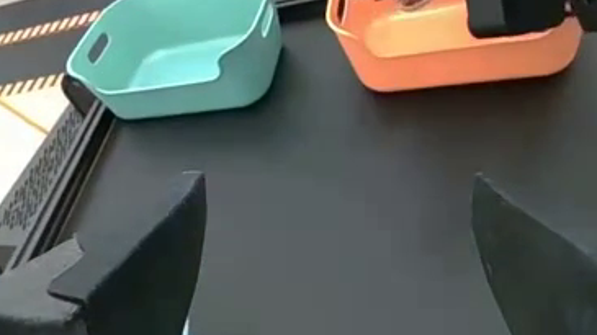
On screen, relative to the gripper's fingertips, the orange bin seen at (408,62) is higher.
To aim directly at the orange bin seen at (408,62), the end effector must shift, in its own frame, down.
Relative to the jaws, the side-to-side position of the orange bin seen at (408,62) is 8.3 cm right.
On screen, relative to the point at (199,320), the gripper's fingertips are higher.
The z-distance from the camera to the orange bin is 42.7 cm.
